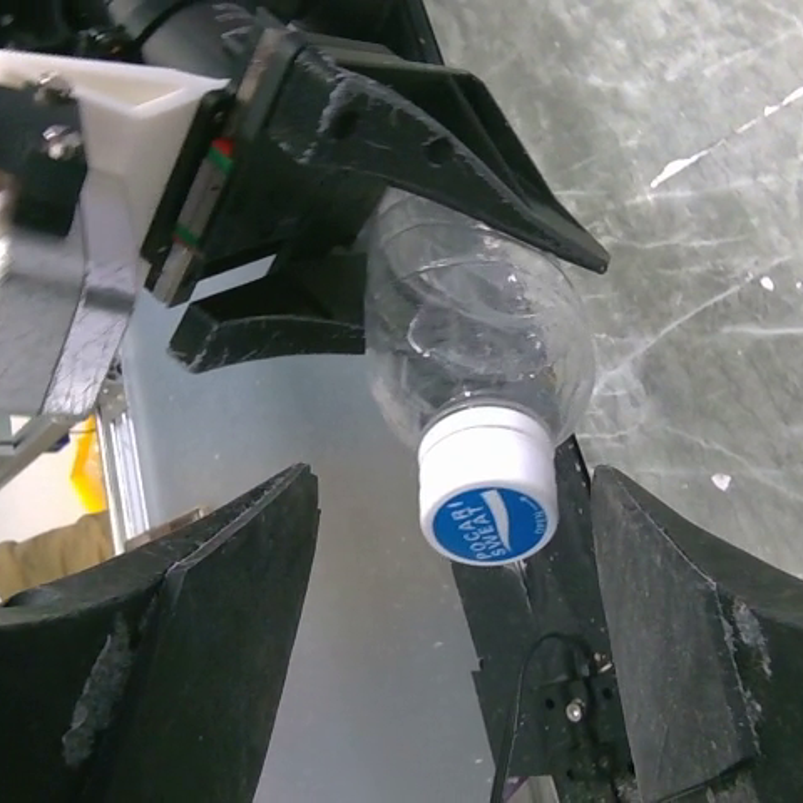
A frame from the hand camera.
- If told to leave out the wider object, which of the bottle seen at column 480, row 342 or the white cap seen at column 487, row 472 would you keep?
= the white cap
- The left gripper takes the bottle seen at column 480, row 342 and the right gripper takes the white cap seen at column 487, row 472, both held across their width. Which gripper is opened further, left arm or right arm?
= left arm
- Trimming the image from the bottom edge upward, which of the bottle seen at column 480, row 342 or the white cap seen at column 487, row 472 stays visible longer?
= the bottle
